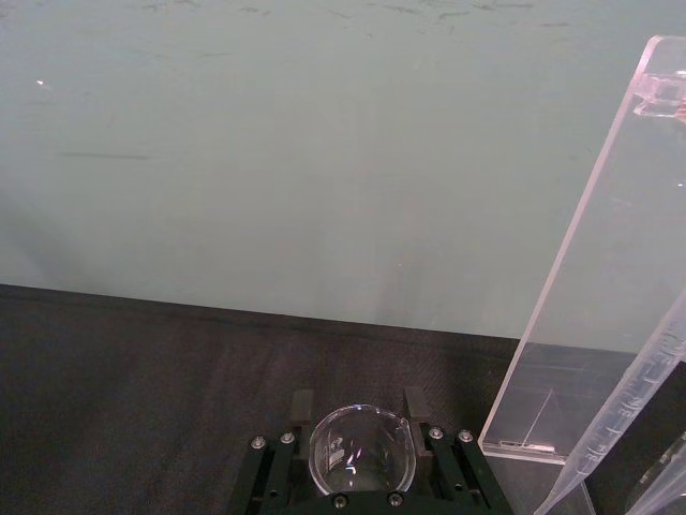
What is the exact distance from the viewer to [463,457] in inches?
5.08

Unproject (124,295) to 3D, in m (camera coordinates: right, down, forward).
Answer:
(-0.361, 0.062, 0.701)

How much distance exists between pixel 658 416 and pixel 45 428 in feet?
1.06

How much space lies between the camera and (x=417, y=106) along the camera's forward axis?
44.7 centimetres

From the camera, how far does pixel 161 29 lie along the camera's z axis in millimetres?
433

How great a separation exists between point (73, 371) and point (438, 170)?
40.2 cm

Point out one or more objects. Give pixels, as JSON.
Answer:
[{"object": "small glass beaker", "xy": [360, 460]}, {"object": "tall clear acrylic rack", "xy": [601, 279]}]

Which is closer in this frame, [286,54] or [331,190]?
[286,54]

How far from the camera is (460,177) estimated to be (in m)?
0.49

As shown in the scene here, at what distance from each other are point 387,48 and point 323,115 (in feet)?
0.32

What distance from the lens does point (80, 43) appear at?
452 mm

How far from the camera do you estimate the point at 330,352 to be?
258 millimetres

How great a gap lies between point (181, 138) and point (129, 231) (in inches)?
7.25

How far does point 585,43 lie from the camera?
0.39 m

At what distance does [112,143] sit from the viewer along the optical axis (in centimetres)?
52.3

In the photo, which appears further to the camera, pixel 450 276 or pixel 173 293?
pixel 173 293

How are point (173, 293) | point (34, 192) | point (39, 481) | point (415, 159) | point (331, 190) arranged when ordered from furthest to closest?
point (173, 293) → point (34, 192) → point (331, 190) → point (415, 159) → point (39, 481)

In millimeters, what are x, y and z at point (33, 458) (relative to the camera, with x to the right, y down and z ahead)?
(-149, 97, 204)
